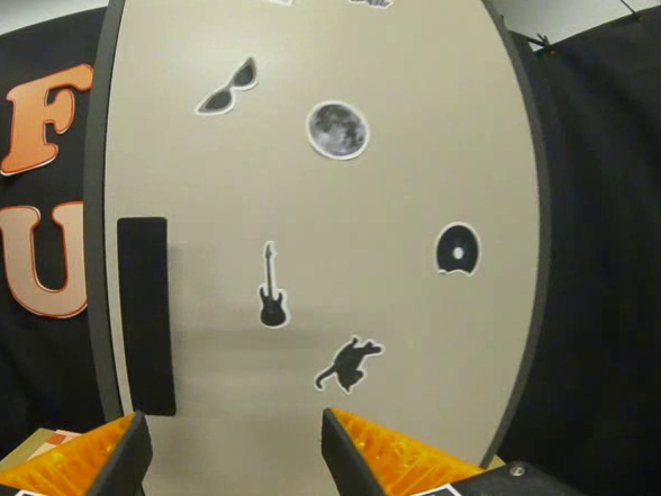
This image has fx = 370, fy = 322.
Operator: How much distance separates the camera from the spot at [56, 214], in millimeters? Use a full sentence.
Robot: The camera sees the spot at [56, 214] at a depth of 664 millimeters.
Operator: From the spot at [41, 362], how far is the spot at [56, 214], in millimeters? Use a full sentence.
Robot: The estimated distance from the spot at [56, 214] to the spot at [41, 362] is 434 millimeters.
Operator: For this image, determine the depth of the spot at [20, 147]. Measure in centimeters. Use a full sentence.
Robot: Along the camera's viewing axis, the spot at [20, 147] is 63 centimeters out.
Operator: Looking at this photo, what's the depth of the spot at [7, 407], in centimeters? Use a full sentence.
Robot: The distance between the lens and the spot at [7, 407] is 60 centimeters.
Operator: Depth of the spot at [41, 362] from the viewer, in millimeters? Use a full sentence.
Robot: Along the camera's viewing axis, the spot at [41, 362] is 654 millimeters out.
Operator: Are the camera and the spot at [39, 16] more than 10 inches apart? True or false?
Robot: True
